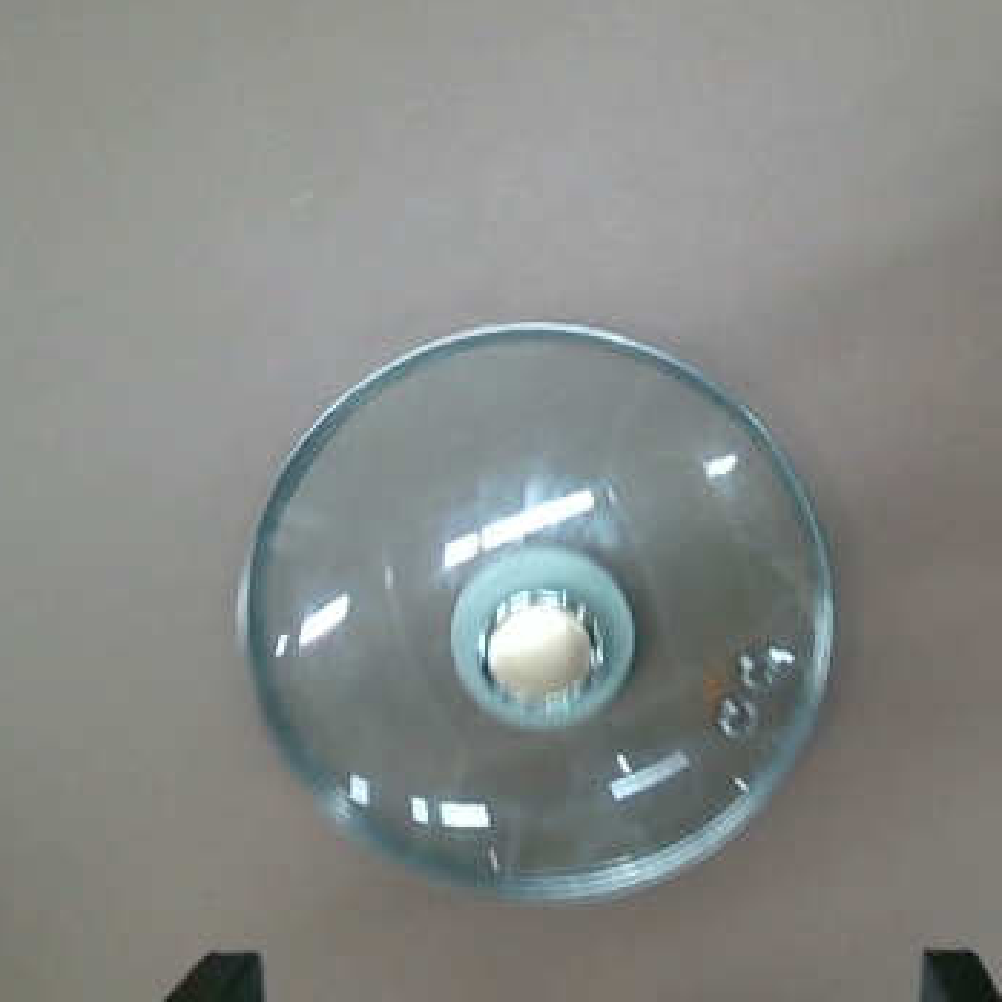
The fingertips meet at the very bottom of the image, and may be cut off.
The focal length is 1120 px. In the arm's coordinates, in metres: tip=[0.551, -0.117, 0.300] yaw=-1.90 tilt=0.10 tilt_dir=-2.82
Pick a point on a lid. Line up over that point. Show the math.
Lid: at (538, 607)
Where the gripper would land: (596, 599)
Error right in the picture ≈ -0.022 m
Error up in the picture ≈ 0.001 m
Picture right, in the arm's axes = (cos(yaw), sin(yaw)) = (cos(-1.90), sin(-1.90)) = (-0.323, -0.946)
Picture up, in the arm's axes = (-sin(yaw), cos(yaw)) = (0.946, -0.323)
Move = error right · picture right + error up · picture up = -0.022 · (-0.323, -0.946) + 0.001 · (0.946, -0.323) = (0.008, 0.020) m
Target = tip + move = (0.551, -0.117) + (0.008, 0.020) = (0.559, -0.097) m
Distance to move = √(0.008² + 0.020²) = 0.022 m
Lined up before moving (within 0.02 m)? 0.022 ≥ 0.02, so no
